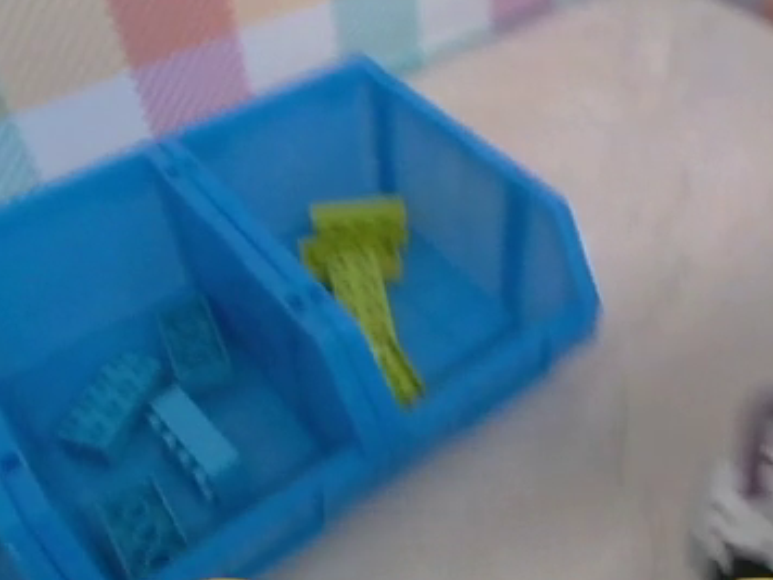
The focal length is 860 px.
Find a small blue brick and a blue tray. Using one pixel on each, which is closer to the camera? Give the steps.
Small blue brick: at (192, 439), depth ~ 45.9 cm
Blue tray: at (48, 287), depth ~ 50.8 cm
Comparison: 45.9 < 50.8
Closer: small blue brick
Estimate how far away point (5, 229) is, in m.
0.470
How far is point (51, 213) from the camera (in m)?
0.483
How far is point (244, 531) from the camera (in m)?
0.401
